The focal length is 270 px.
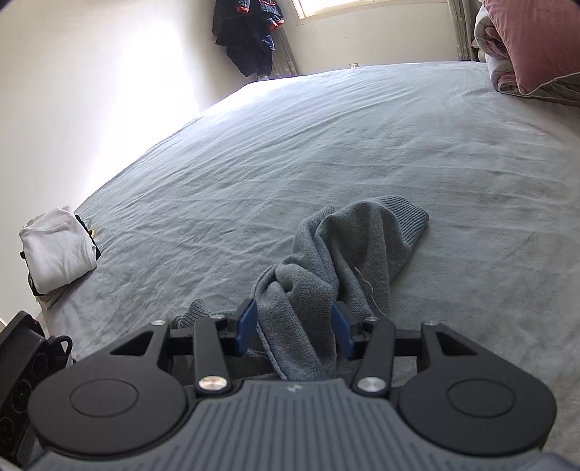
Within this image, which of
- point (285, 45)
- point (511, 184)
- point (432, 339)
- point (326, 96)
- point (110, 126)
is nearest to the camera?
point (432, 339)

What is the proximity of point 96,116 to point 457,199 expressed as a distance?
196.7 centimetres

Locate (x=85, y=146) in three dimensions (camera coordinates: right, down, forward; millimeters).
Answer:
(-1325, -583, 1310)

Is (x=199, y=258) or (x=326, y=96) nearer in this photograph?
(x=199, y=258)

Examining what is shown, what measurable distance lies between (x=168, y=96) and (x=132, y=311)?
6.644 ft

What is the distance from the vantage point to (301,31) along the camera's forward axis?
2058mm

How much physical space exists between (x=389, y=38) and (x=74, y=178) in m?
2.630

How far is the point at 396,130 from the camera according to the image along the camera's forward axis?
49.0 cm

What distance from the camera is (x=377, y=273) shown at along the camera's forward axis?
207 millimetres

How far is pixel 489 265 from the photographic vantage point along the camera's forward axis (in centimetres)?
20.9

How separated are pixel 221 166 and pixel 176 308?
40.3 centimetres

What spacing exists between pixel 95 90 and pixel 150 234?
1620mm

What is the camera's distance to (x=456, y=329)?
17.9 cm

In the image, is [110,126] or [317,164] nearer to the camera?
[317,164]

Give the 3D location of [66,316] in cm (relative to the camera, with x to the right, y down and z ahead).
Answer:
(-43.5, 15.6, 37.3)

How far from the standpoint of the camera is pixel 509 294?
0.179 meters

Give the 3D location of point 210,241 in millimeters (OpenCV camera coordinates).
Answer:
(-120, 9, 395)

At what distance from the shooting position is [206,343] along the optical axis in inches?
2.97

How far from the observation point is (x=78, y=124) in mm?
1223

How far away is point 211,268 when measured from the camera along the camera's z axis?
1.135ft

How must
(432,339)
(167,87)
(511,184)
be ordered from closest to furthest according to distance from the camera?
(432,339) → (511,184) → (167,87)

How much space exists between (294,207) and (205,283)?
0.166 metres

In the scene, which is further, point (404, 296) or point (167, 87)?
point (167, 87)
